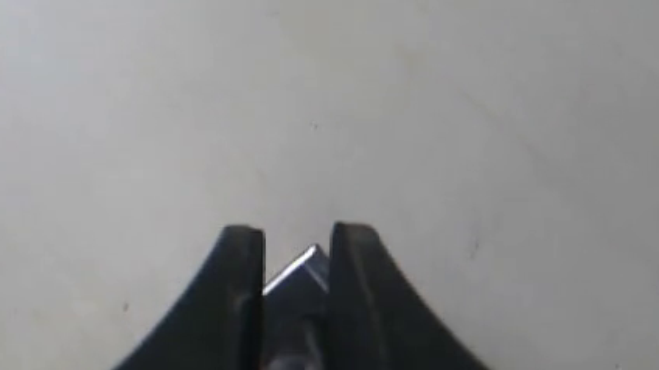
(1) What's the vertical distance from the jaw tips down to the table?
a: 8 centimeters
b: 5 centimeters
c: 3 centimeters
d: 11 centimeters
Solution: d
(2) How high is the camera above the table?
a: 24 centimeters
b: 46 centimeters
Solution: a
